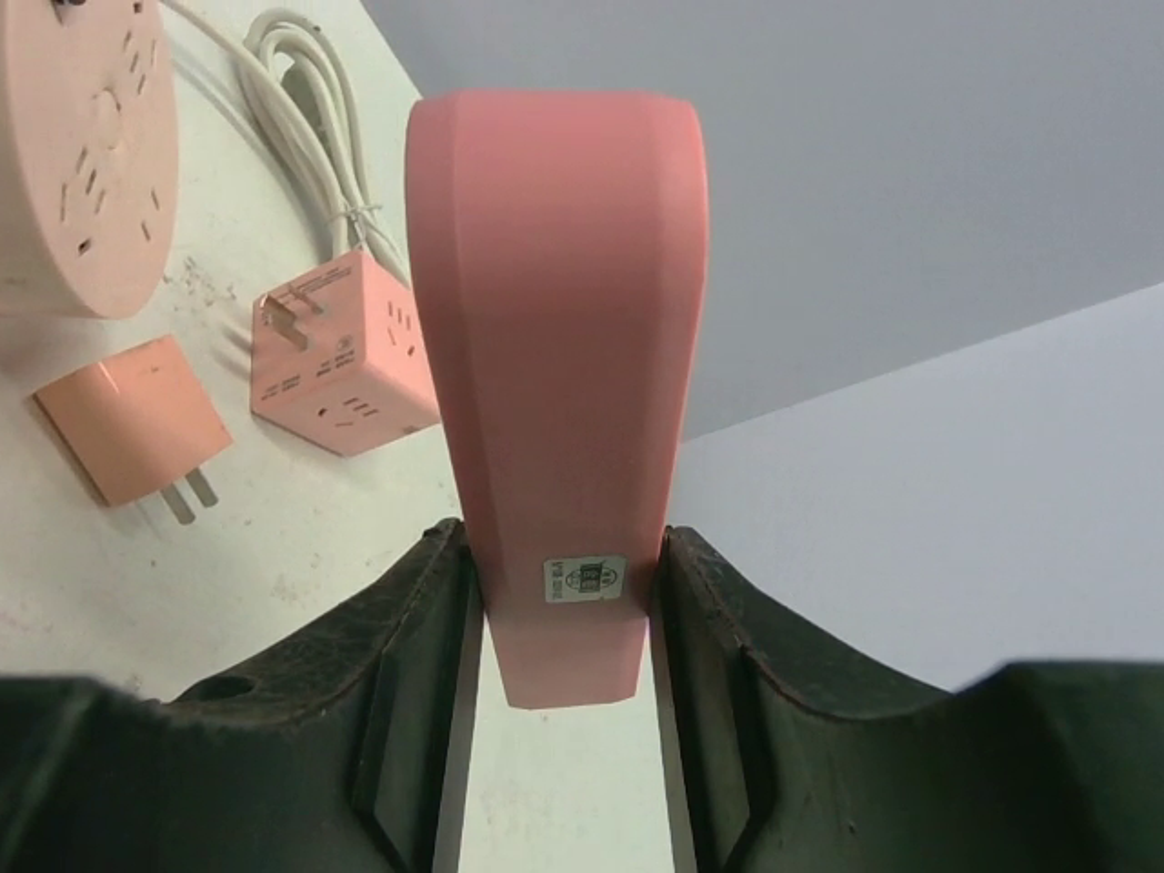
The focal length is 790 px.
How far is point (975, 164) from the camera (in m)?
0.69
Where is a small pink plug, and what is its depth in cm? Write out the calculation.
Pixel: (133, 424)
Opposite edges: (100, 362), (192, 517)
Size in pixels = √((192 − 100)² + (517 − 362)²) = 180 px
True size ≈ 5.6 cm
Distance = focal length × true size ÷ size in pixels = 790 × 5.6 ÷ 180 = 24.6 cm
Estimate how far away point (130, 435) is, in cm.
23.5
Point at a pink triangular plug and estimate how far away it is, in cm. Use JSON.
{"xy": [561, 310], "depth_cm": 7.6}
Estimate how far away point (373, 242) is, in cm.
40.4
